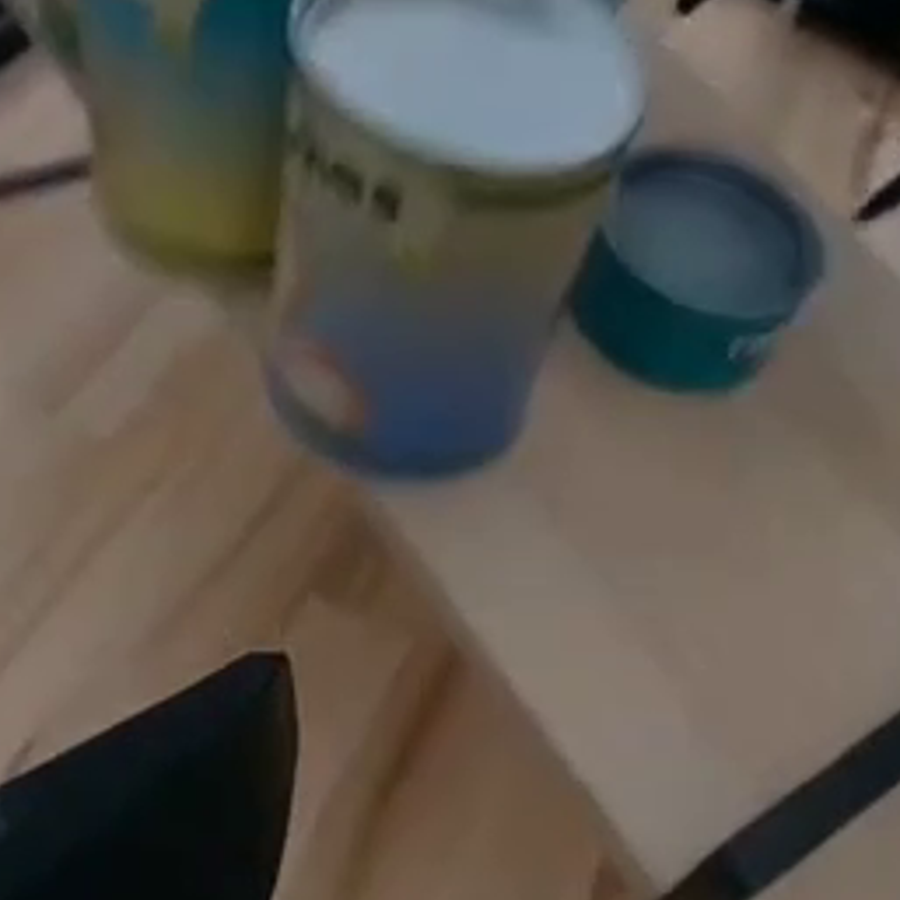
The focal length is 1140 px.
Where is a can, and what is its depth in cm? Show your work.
Location: (471, 78)
Edges: (289, 194), (597, 217)
Size in pixels = sqrt((597 - 289)^2 + (217 - 194)^2) = 309 px
Real size: about 5.9 cm
Depth = focal length * real size / size in pixels = 1140 * 5.9 / 309 = 21.8 cm
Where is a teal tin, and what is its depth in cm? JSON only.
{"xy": [705, 267], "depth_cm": 31.1}
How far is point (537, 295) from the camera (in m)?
0.23
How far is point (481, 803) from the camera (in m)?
0.39
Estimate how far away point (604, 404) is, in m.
0.31
